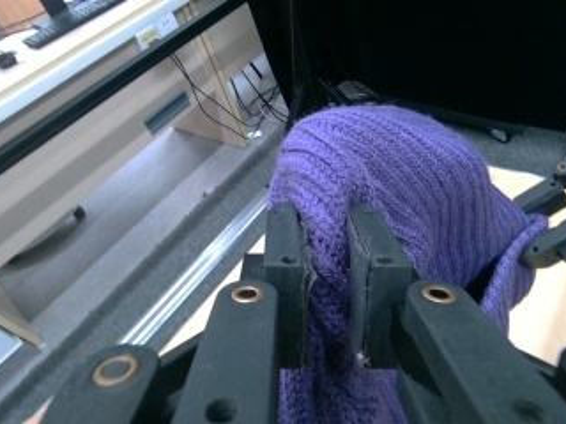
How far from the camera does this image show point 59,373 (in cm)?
125.1

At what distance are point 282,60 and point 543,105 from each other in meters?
0.906

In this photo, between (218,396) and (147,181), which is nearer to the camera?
(218,396)

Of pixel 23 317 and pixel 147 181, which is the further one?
pixel 147 181

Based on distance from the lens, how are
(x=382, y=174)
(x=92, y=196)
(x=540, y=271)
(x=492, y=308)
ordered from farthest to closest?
(x=92, y=196)
(x=540, y=271)
(x=492, y=308)
(x=382, y=174)

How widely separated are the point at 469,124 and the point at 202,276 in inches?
46.89

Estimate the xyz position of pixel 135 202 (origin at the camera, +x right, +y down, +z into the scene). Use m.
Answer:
(-0.676, -0.045, 1.752)

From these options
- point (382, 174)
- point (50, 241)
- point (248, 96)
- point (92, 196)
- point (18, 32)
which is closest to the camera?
point (382, 174)

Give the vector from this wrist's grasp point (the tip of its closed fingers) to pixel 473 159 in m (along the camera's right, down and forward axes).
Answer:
(0.062, -0.027, 0.030)

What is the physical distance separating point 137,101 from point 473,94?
3.932ft

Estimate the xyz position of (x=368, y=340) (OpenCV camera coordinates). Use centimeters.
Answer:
(1.8, 2.7, 8.2)

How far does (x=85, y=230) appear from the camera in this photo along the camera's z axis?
1712mm

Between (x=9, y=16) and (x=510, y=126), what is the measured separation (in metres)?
1.923

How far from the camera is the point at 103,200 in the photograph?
1.825 meters

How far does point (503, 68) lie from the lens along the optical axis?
1226 mm

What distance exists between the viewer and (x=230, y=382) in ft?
0.168

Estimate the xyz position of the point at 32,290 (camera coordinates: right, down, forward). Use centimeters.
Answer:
(-101.7, 32.0, 154.4)

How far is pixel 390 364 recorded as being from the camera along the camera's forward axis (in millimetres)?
83

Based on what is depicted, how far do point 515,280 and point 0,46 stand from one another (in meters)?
1.734

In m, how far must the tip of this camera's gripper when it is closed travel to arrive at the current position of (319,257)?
0.019

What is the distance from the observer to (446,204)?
13.7 cm

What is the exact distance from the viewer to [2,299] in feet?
4.711

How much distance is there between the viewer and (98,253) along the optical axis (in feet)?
5.210

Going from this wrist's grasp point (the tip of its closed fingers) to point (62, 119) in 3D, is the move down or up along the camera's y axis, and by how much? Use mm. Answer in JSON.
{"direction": "up", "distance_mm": 224}

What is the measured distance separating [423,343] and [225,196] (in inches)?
62.23

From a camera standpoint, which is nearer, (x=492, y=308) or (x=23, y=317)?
(x=492, y=308)

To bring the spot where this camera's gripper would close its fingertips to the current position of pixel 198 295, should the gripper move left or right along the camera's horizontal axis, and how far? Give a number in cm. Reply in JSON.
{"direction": "left", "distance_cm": 30.0}
